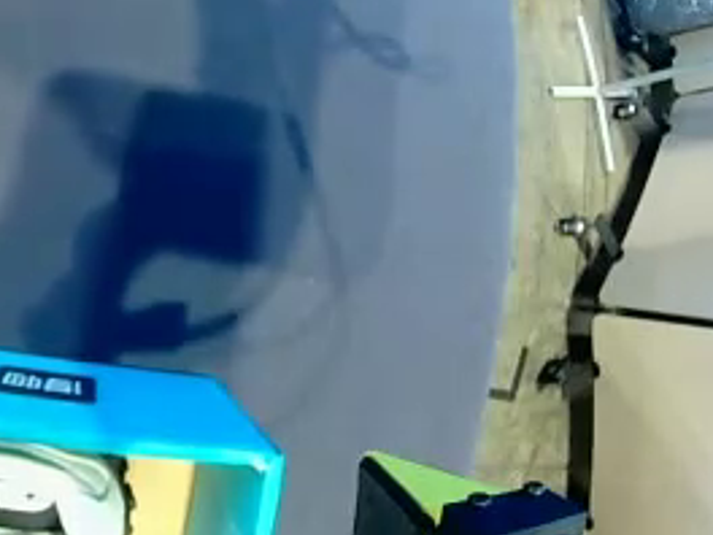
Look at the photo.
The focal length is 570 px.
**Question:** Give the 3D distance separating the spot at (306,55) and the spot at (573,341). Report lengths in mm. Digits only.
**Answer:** 1433

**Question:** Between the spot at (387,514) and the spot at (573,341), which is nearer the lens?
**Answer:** spot at (387,514)

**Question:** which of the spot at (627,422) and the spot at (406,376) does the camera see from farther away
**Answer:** spot at (627,422)

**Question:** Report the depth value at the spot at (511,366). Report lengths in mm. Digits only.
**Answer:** 1504

